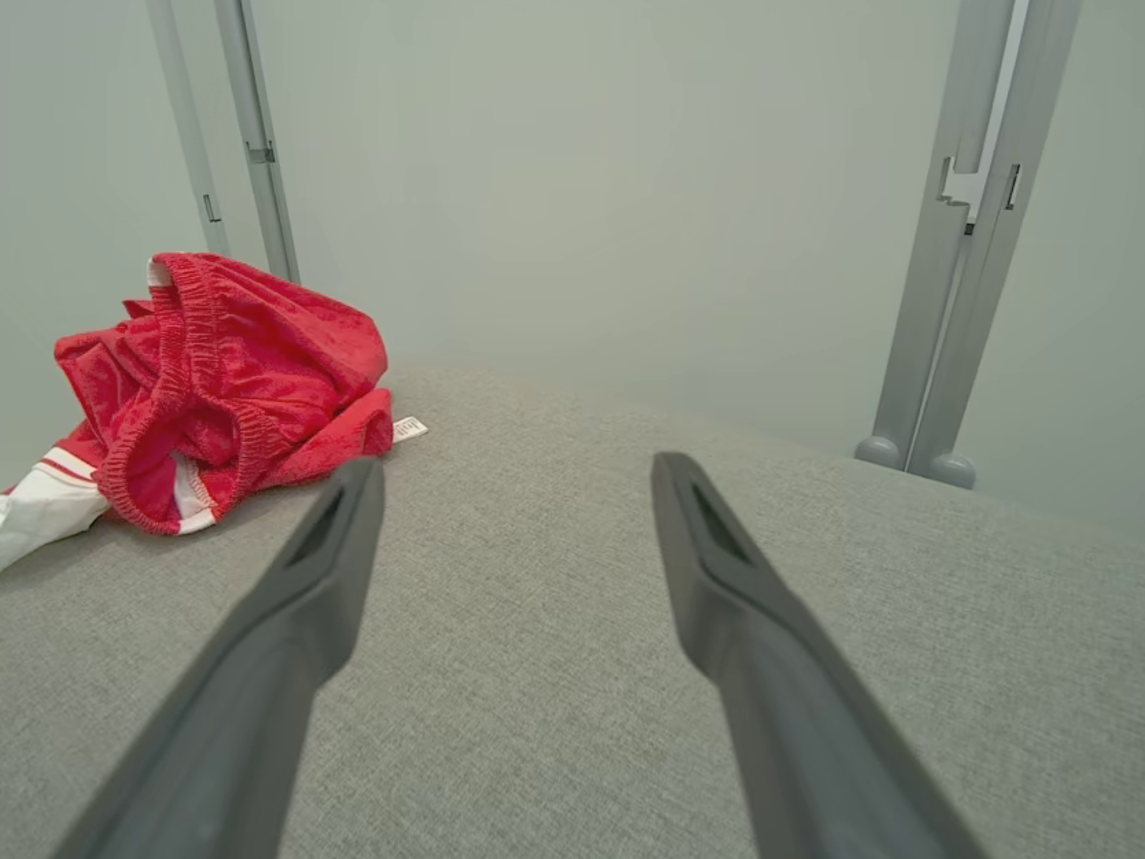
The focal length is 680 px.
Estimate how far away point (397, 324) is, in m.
1.08
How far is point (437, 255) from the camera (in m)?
0.97
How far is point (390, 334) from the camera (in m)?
1.10
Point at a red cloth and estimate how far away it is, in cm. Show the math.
Location: (227, 380)
Opposite edges: (166, 254), (258, 488)
Size in the image = √((258 − 166)² + (488 − 254)²) = 251 px
True size ≈ 14.6 cm
Distance = focal length × true size ÷ size in the image = 680 × 14.6 ÷ 251 = 39.6 cm
